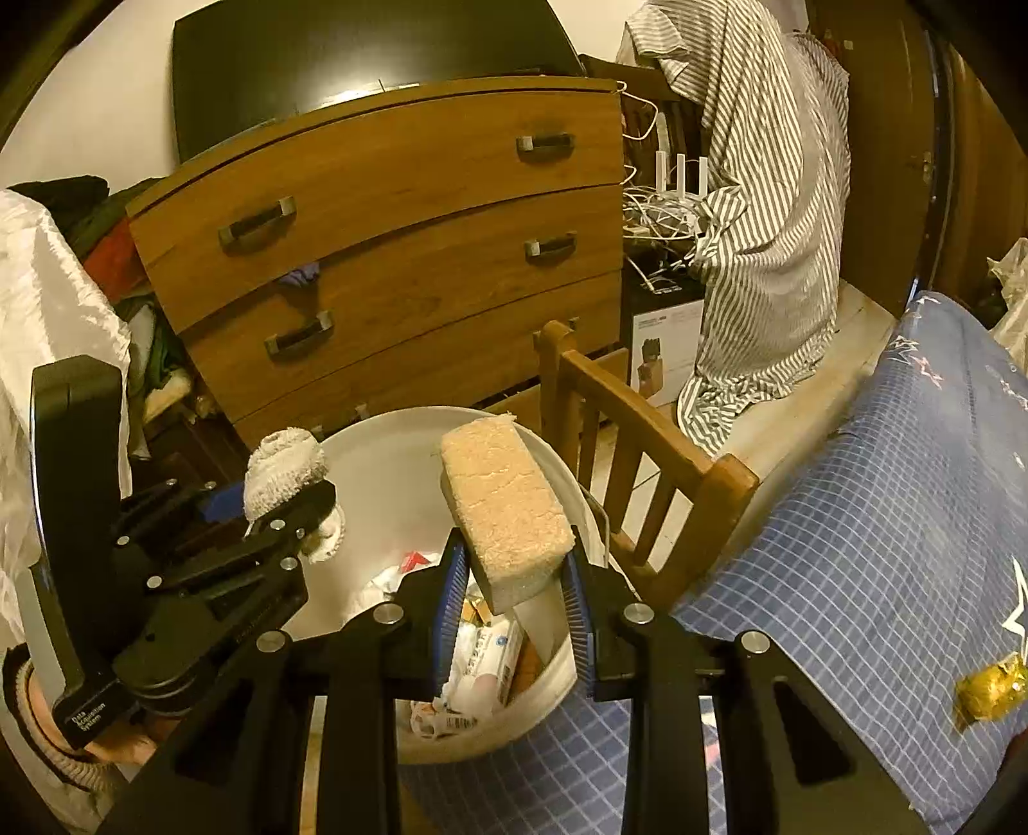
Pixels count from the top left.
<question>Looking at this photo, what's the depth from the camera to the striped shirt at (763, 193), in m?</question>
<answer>0.751 m</answer>
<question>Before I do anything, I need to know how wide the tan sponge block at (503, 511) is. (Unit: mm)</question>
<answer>28 mm</answer>
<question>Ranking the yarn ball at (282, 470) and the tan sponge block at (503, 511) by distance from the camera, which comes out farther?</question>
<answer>the yarn ball</answer>
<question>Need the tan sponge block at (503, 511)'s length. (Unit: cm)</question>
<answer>5.7 cm</answer>
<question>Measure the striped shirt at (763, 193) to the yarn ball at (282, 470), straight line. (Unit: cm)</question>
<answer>120.0 cm</answer>
